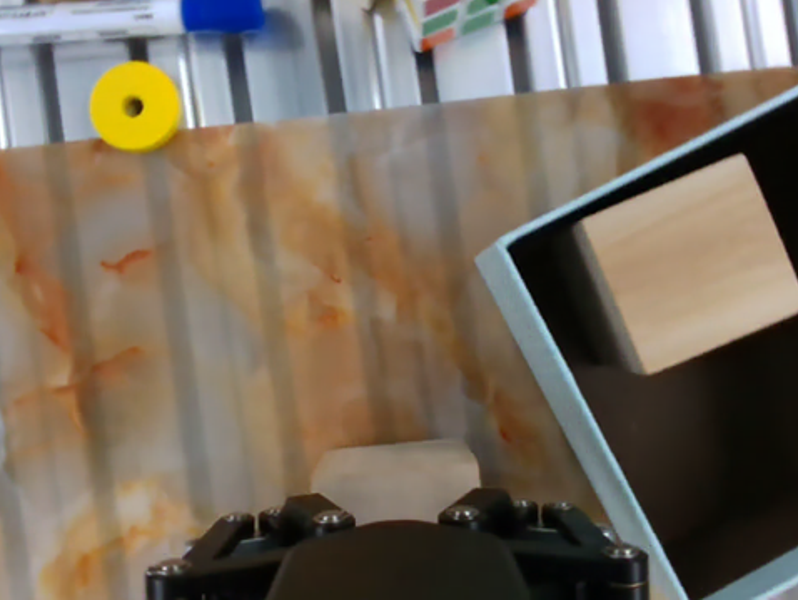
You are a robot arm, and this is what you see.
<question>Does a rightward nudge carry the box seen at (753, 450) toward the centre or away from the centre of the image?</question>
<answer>away from the centre</answer>
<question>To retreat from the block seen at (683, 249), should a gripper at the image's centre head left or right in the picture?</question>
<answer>left</answer>
